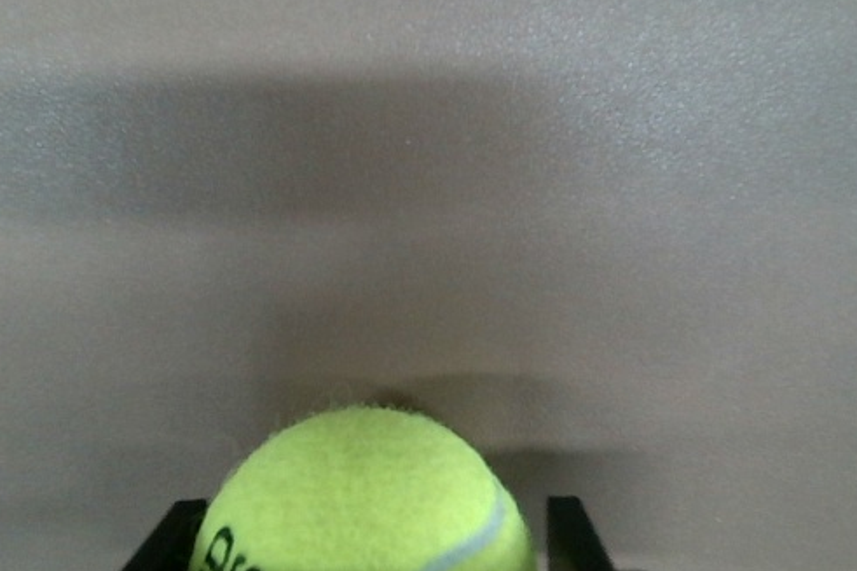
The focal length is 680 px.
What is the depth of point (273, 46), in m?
0.135
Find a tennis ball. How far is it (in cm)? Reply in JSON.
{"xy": [362, 559], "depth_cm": 9.8}
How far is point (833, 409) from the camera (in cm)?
14.5
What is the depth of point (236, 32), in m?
0.135
